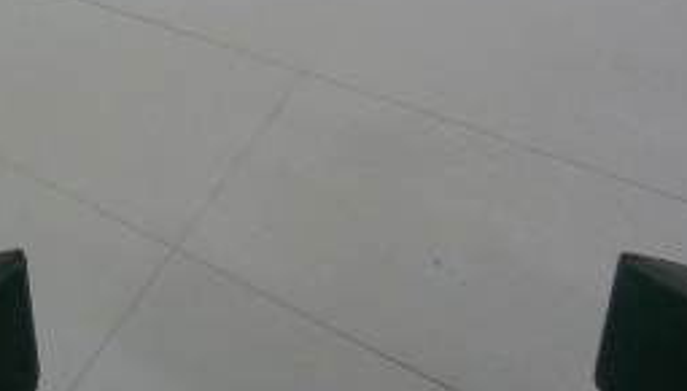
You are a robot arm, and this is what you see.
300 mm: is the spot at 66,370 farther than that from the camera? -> No.
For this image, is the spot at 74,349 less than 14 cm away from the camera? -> No.
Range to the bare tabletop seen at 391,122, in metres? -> 0.231 m.
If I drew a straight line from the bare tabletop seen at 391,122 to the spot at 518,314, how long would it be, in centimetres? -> 8.6 cm.
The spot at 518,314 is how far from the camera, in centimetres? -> 18.8 cm.
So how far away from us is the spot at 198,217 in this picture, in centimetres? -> 21.0 cm.
